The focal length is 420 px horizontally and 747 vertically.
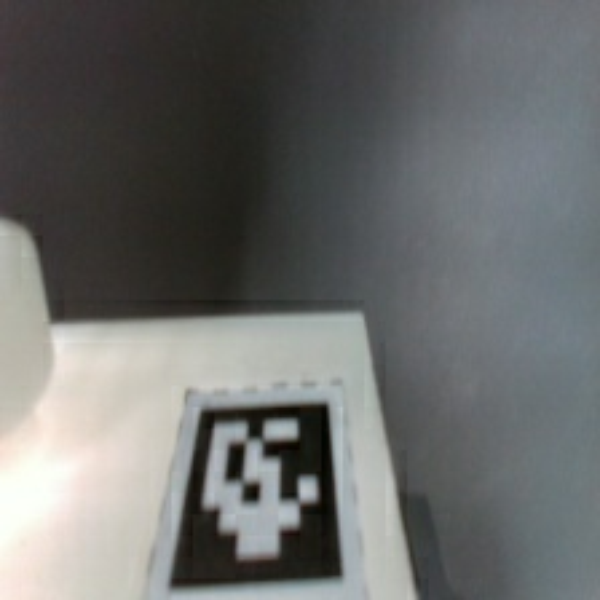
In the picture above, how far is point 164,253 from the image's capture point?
0.12 m

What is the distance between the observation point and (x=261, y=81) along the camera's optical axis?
11.3 centimetres

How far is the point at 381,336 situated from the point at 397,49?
4.9 centimetres

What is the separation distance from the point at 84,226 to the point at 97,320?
0.02 metres

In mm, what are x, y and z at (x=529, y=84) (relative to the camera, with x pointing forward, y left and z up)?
(119, -63, 33)

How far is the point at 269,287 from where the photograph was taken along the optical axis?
0.13 meters

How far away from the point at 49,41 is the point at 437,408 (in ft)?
0.42

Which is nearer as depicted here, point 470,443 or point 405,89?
point 405,89

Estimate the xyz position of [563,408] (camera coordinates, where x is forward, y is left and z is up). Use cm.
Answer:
(14.7, -9.0, -2.2)

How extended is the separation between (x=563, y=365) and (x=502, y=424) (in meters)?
0.02

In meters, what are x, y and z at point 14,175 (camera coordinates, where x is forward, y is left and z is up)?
(0.113, 0.078, 0.018)

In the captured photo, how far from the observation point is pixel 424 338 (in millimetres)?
136

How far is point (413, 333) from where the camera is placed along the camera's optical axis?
0.442ft

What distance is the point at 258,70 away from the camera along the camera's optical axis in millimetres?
113

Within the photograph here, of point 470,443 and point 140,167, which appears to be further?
point 470,443

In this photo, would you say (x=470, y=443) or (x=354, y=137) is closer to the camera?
(x=354, y=137)

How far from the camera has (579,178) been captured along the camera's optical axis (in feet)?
0.42

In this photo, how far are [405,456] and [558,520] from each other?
0.209 feet

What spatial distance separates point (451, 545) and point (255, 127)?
11.1 centimetres

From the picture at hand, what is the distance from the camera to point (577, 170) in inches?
4.98

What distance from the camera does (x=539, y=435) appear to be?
5.84 inches
